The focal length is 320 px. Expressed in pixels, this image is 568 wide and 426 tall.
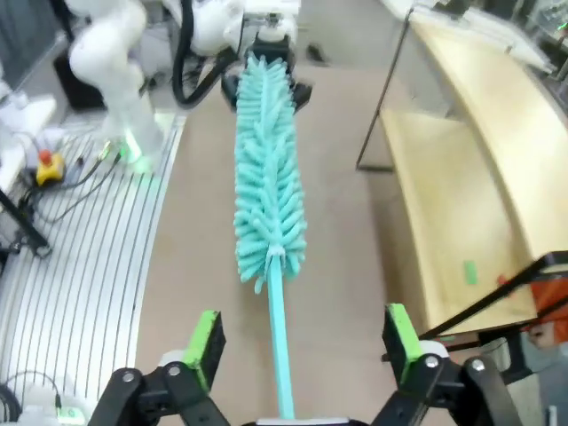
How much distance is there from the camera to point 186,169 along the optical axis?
2.118 feet

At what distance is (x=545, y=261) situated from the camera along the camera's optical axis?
16.9 centimetres

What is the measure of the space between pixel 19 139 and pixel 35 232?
43.3cm

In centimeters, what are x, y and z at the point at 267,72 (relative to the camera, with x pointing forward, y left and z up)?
(39.0, 2.0, 19.5)

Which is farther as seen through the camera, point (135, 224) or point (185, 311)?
point (135, 224)

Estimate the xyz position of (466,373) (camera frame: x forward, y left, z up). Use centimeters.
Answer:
(8.4, -6.0, -5.0)

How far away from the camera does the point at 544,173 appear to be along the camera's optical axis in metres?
0.24

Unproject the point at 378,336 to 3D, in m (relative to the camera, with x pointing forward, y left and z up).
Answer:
(0.487, -0.158, -0.192)

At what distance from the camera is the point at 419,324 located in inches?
19.64

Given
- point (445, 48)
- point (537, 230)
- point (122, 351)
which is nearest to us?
point (537, 230)

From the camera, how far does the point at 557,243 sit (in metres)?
0.19

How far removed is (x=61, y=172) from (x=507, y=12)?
4433 mm

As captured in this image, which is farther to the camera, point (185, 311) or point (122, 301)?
point (122, 301)

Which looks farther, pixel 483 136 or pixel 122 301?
pixel 122 301

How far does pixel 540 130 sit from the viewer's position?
10.88 inches

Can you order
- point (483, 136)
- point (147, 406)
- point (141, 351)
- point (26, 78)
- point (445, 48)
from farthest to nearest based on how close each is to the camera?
point (26, 78) → point (141, 351) → point (445, 48) → point (483, 136) → point (147, 406)

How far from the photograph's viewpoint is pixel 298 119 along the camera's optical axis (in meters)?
0.74

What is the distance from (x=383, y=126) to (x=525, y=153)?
0.955 feet

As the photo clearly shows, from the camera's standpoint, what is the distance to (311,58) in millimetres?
2533

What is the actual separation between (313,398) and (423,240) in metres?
0.28

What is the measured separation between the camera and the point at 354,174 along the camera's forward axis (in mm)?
664

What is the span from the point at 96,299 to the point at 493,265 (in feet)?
2.51

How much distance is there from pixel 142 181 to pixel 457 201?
74.0cm
